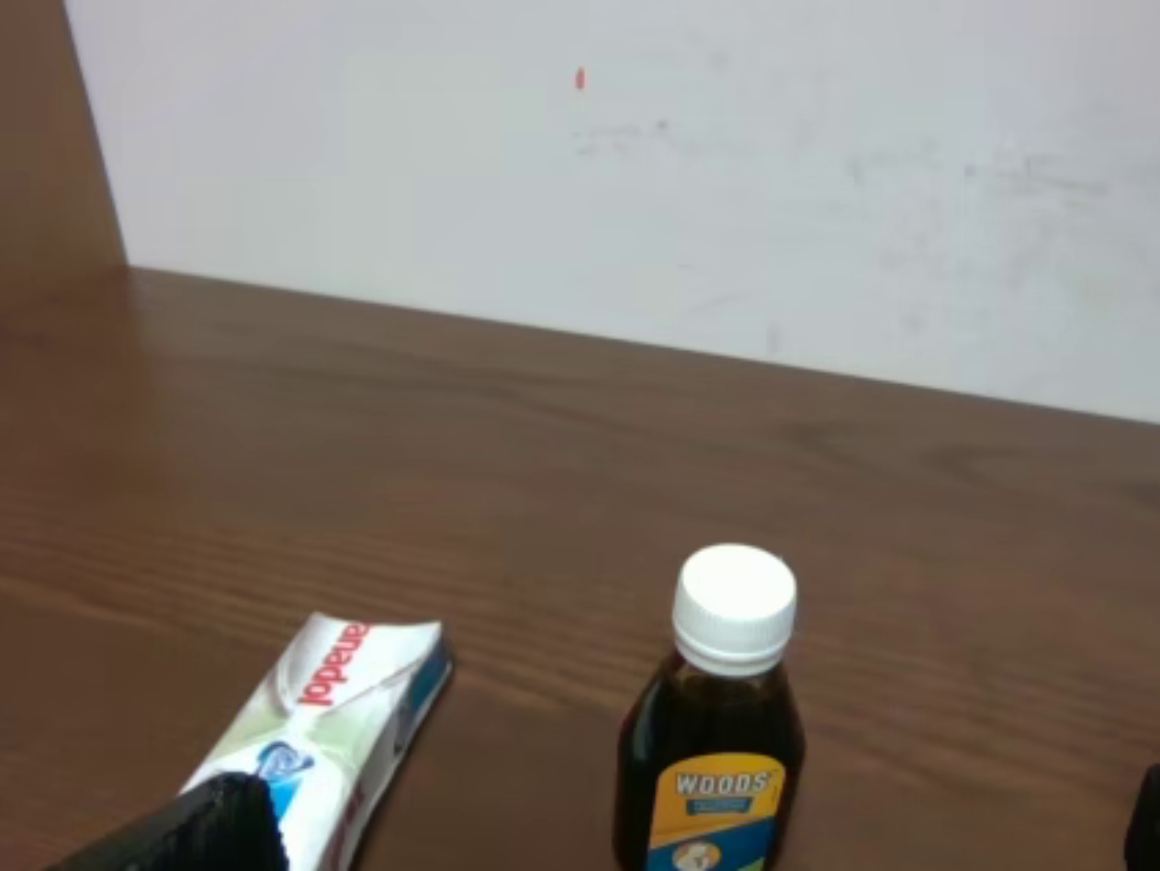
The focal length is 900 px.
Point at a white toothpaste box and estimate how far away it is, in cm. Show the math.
Position in the image: (320, 734)
Endpoints: (228, 730), (377, 803)
Apparent size = √((377 - 228)² + (803 - 730)²) = 166 px
Actual size ≈ 5.0 cm
Depth = focal length × actual size / apparent size = 900 × 5.0 / 166 = 27.1 cm
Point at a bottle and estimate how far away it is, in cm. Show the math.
Position in the image: (712, 745)
Endpoints: (628, 718), (801, 726)
Apparent size = √((801 - 628)² + (726 - 718)²) = 173 px
Actual size ≈ 4.7 cm
Depth = focal length × actual size / apparent size = 900 × 4.7 / 173 = 24.5 cm
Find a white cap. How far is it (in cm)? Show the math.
Position in the image: (737, 580)
Endpoints: (725, 672), (743, 547)
Apparent size = √((743 - 725)² + (672 - 547)²) = 126 px
Actual size ≈ 3.2 cm
Depth = focal length × actual size / apparent size = 900 × 3.2 / 126 = 22.9 cm
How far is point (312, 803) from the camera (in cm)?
25.0
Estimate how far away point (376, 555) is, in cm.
39.7
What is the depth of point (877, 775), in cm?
31.5
